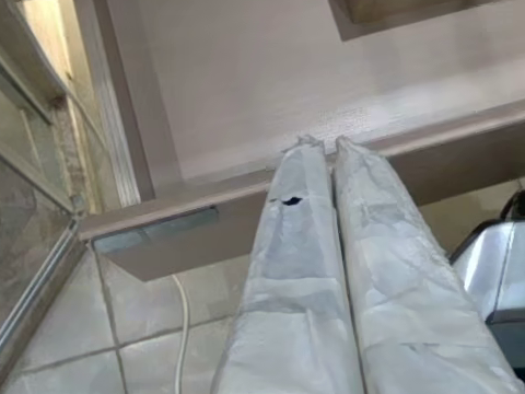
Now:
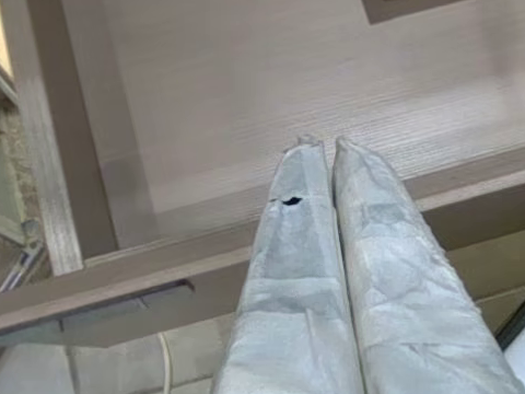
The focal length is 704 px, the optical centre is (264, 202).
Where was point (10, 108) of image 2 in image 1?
[60, 106]
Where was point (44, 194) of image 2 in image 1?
[112, 158]
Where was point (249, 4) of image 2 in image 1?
[252, 26]
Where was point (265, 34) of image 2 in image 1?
[264, 48]
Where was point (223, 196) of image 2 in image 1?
[234, 167]
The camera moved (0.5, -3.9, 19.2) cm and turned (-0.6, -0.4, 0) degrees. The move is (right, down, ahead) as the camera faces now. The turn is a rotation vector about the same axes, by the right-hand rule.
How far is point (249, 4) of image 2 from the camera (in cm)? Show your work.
Same point in image 1: (252, 26)
Lens distortion: small
With the camera's turn undone = (252, 26) rotated by (0.6, 0.4, 0) degrees = (257, 18)
Disparity in y = 18 - 4 = 14 px
Pixels from centre = 18 - 202 = -184 px
Depth = (focal length × move down - pixels from centre × move ahead) / disparity = (704 × (-3.9) - (-184) × 19.2) / 14 = (-2745.6 - (-3532.8)) / 14 = 787.2 / 14 = 56.2 cm
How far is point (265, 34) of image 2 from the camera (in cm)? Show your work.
Same point in image 1: (264, 48)
Lens distortion: small
With the camera's turn undone = (264, 48) rotated by (0.6, 0.4, 0) degrees = (269, 40)
Disparity in y = 40 - 34 = 6 px, too small to triangulate
Depth ≈ 55.3 cm
